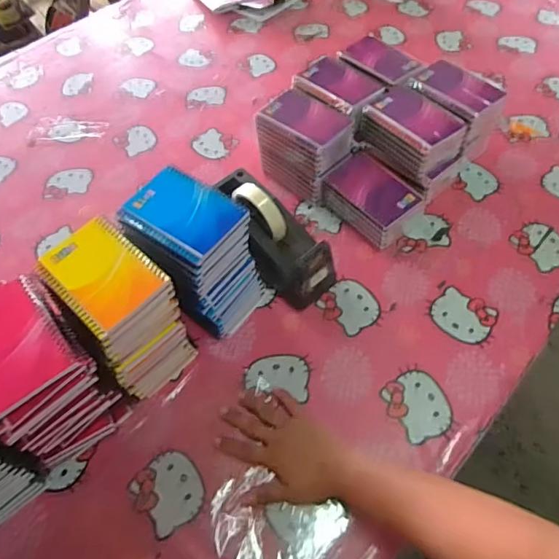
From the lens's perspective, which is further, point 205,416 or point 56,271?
point 205,416

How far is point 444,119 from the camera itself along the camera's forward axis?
0.705 metres

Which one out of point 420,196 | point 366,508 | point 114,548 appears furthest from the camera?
point 420,196

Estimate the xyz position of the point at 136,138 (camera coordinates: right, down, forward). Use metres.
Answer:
(-0.270, -0.267, 0.876)

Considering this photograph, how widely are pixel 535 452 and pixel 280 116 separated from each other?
1.215 meters

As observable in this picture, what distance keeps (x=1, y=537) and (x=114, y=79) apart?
2.772ft

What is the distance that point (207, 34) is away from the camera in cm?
106.8

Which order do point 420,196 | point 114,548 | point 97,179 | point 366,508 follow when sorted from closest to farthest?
1. point 366,508
2. point 114,548
3. point 420,196
4. point 97,179

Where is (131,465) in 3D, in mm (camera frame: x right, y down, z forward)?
(-172, 213, 574)

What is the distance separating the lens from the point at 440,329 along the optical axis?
2.146 ft

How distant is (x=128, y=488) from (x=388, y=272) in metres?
0.433

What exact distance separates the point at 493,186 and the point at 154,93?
0.678 m

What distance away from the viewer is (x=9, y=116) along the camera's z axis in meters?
0.936

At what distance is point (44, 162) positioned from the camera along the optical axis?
2.810 feet

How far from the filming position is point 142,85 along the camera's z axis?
0.968 metres

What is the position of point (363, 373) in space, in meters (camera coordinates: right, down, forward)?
(0.107, 0.117, 0.625)

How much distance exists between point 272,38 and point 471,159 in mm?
547

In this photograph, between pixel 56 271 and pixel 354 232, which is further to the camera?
pixel 354 232

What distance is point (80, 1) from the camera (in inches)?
82.60

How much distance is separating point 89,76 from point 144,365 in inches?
30.03

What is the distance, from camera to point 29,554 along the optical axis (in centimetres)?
53.7

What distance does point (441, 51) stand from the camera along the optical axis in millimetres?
987
